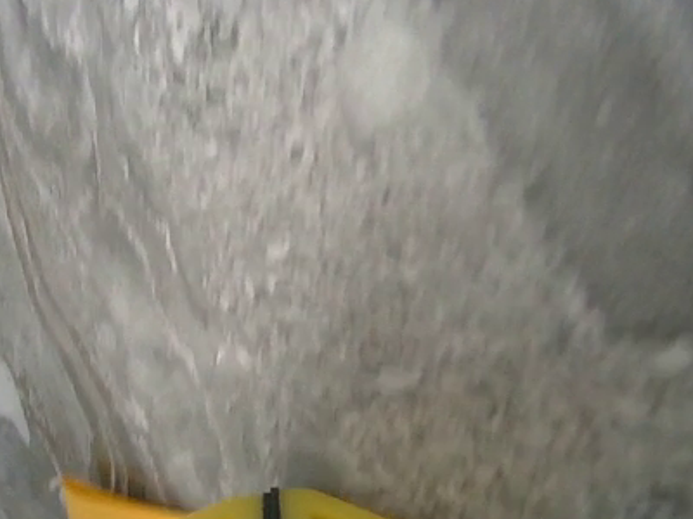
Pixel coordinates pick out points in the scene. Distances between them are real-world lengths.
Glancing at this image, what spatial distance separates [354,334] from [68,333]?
0.237ft

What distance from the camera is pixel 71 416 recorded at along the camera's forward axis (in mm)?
133

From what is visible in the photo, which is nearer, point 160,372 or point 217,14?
point 217,14

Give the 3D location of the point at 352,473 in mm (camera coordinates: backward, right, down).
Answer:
(-87, 1, 28)

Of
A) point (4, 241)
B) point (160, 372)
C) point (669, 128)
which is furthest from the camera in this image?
point (4, 241)

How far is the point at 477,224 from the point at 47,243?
3.62 inches

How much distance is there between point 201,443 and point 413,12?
7.2 cm

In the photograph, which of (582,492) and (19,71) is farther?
(19,71)

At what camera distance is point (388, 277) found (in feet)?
0.258

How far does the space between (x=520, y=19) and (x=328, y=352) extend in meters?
0.044

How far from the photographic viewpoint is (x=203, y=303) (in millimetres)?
100

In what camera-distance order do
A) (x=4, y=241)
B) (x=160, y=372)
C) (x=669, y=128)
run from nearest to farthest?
(x=669, y=128), (x=160, y=372), (x=4, y=241)

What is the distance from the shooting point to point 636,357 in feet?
0.208

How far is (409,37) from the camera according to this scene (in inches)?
2.84

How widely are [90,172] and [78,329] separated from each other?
3.2 cm

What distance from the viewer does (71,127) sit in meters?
0.116

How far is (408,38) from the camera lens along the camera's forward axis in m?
0.072

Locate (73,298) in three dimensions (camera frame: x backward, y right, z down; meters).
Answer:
(-0.125, -0.052, 0.007)

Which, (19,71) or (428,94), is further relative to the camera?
(19,71)

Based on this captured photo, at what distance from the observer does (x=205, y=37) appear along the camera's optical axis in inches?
3.59

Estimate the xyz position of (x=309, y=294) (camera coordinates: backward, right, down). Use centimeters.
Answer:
(-8.7, -0.5, 0.5)

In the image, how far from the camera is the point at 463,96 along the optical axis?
0.228 feet

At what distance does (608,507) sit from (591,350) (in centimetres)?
1.6
